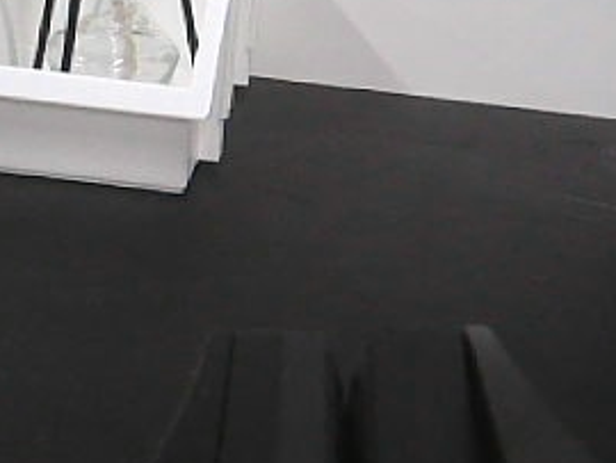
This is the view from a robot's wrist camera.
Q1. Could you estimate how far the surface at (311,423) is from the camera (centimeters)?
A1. 9.6 cm.

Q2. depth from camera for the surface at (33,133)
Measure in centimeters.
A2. 59.2 cm.

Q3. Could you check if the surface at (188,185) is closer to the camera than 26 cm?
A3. No.

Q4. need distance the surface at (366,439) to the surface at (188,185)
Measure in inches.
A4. 20.8 in.

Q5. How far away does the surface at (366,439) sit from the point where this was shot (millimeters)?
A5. 96 mm.

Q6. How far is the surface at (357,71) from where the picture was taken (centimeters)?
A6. 79.3 cm.

